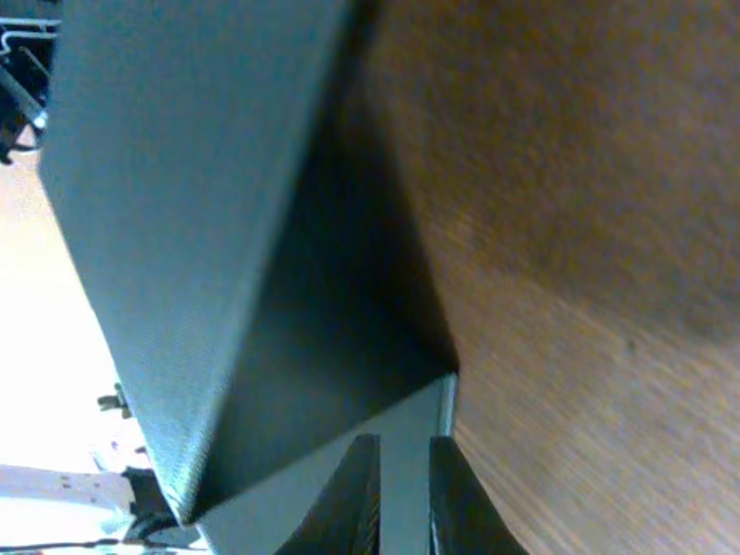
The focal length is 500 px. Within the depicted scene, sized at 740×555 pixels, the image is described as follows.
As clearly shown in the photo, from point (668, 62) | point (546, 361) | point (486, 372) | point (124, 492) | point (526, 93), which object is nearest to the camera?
point (668, 62)

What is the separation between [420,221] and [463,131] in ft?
0.111

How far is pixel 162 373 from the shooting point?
12.9 centimetres

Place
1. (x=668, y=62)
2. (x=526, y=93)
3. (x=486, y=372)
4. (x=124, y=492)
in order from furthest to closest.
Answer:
1. (x=124, y=492)
2. (x=486, y=372)
3. (x=526, y=93)
4. (x=668, y=62)

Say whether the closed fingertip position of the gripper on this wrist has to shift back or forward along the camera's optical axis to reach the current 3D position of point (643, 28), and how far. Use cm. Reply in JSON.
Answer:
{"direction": "back", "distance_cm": 2.4}

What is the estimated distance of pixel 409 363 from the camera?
15.2 centimetres

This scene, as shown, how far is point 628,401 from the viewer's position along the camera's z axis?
0.099 meters

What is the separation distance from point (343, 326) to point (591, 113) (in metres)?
0.098

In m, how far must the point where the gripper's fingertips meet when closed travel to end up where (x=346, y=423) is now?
0.038

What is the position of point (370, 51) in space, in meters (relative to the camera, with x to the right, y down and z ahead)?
(0.000, -0.059, 0.130)

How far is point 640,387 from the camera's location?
0.313 ft

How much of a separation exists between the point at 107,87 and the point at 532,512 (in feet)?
0.622

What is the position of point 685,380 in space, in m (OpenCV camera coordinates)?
(0.057, 0.018, 0.086)

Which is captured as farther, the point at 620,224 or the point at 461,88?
the point at 461,88

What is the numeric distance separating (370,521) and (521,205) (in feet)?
0.224

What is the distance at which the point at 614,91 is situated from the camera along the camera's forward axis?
0.078 meters

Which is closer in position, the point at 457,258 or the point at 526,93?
the point at 526,93

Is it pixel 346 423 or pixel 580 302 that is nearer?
pixel 580 302

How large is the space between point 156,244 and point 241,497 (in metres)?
0.068

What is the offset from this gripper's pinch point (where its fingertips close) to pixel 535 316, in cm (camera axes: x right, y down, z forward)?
(3.2, -2.5, 1.9)

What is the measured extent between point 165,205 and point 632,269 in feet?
0.364

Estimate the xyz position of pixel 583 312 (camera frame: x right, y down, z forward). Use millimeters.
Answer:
(44, 7, 101)

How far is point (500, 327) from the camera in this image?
0.415 feet

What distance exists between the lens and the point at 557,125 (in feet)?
0.295

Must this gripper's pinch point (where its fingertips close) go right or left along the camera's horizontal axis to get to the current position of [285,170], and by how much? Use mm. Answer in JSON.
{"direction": "left", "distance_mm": 23}

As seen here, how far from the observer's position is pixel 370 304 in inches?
6.73

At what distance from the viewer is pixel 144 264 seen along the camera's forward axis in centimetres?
14.1
